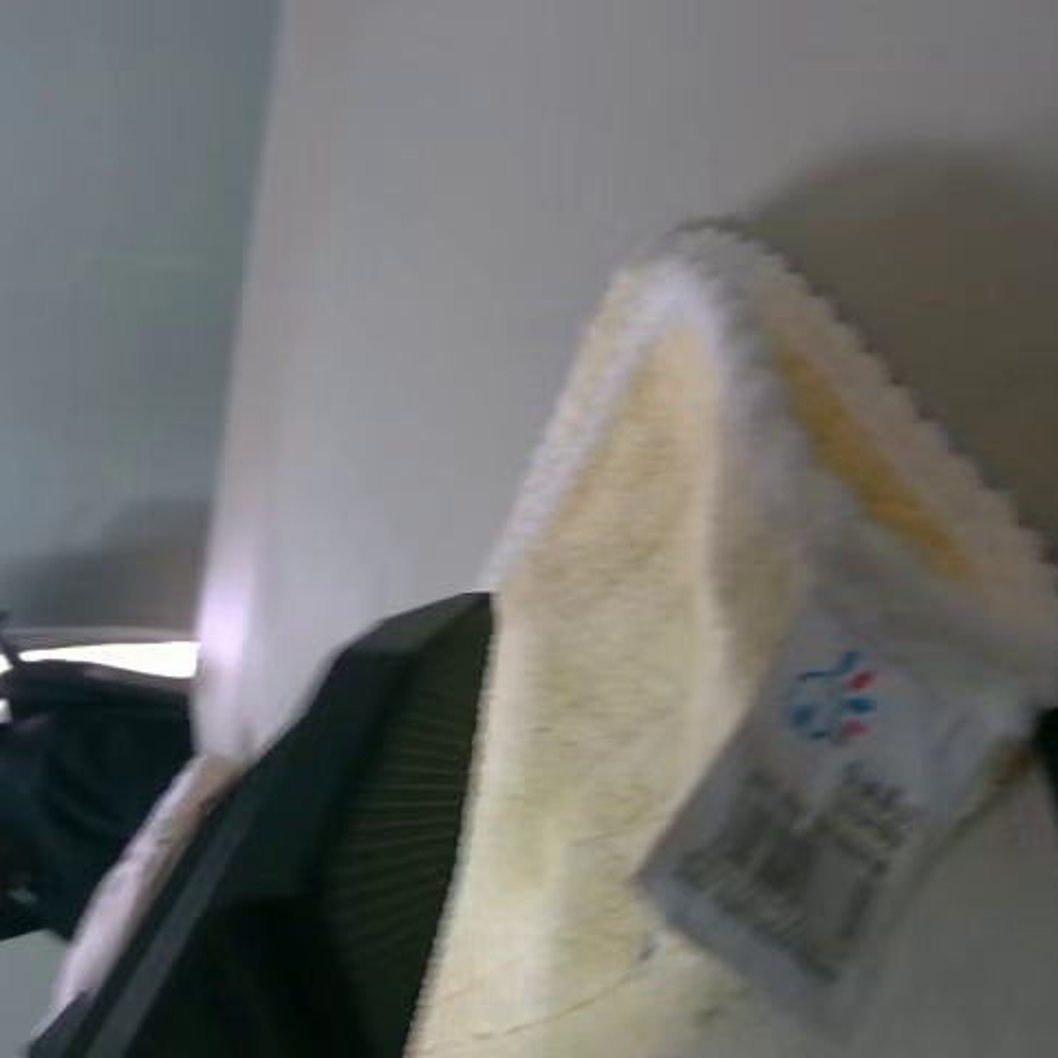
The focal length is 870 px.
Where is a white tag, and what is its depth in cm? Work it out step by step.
Position in the image: (790, 858)
Edge pixels: (734, 966), (912, 679)
Span in the image = sqrt((912 - 734)^2 + (966 - 679)^2) = 338 px
Real span: about 3.1 cm
Depth = focal length * real span / span in the image = 870 * 3.1 / 338 = 8.0 cm
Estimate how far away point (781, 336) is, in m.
0.103
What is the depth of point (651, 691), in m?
0.140
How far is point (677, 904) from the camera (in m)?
0.080
